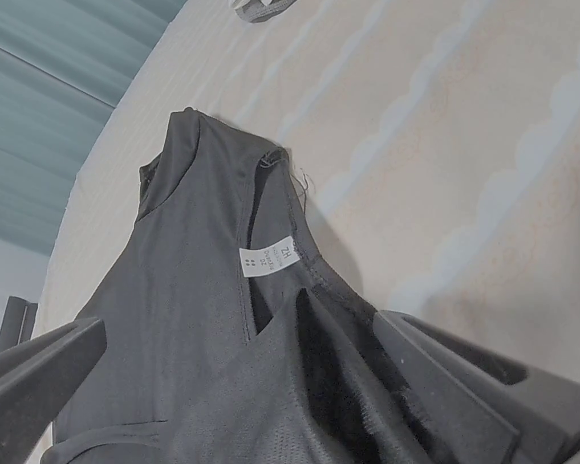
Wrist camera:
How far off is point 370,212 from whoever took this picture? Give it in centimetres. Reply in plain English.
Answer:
Relative to the camera, point 370,212 sits at a depth of 15.7cm.
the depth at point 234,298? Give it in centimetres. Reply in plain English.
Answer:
Point 234,298 appears at a camera distance of 20.1cm.
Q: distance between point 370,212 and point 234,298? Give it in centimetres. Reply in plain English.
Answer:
Point 370,212 and point 234,298 are 10.7cm apart.
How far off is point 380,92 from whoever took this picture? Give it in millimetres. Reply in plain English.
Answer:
The camera sees point 380,92 at a depth of 171mm.
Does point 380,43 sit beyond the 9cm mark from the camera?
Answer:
yes
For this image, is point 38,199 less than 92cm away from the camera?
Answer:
no
